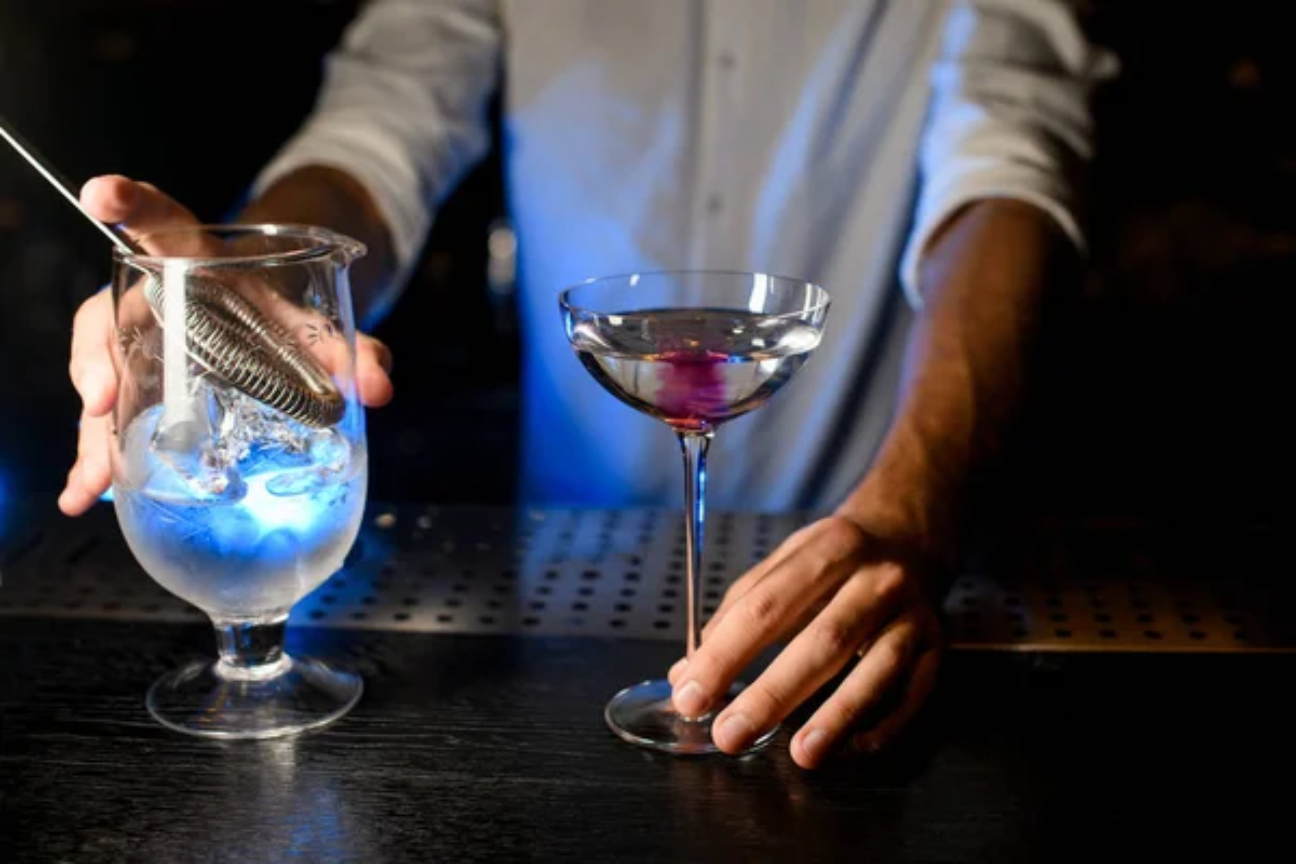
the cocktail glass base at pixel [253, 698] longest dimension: 80 mm
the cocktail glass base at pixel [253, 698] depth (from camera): 860 mm
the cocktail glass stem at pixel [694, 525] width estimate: 7 mm
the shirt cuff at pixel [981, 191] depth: 1201 mm
